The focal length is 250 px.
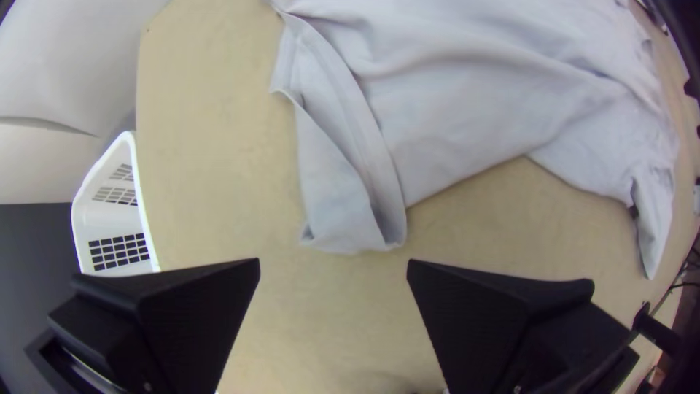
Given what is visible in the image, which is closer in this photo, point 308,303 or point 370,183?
point 370,183

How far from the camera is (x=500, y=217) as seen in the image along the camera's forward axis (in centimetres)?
16.7

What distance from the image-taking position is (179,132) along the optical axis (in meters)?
0.249

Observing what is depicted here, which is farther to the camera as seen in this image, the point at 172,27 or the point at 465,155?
the point at 172,27

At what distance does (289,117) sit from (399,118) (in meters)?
0.097

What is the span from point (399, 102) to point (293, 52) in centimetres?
11.0

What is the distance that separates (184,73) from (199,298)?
307 millimetres

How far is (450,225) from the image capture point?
17.9 centimetres

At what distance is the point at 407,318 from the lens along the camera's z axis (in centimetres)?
18.9

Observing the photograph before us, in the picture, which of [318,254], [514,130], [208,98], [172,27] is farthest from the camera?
[172,27]

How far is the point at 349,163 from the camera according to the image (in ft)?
0.551

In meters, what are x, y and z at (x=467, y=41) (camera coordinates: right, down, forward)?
(0.097, -0.115, 0.134)

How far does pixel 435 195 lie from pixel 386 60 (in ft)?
0.359

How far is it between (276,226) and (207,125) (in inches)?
5.32

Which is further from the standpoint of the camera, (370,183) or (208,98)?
(208,98)

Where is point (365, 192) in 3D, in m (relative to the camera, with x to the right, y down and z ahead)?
(0.021, -0.005, 0.154)

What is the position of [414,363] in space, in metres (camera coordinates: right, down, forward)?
(0.075, 0.148, 0.187)

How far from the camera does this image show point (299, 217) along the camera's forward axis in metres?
0.211

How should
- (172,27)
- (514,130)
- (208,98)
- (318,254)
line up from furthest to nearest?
(172,27) > (208,98) > (318,254) > (514,130)

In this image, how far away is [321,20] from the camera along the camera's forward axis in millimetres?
181

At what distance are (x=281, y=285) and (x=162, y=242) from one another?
177 mm

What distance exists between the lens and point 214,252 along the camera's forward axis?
237 millimetres

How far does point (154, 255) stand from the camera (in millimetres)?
269
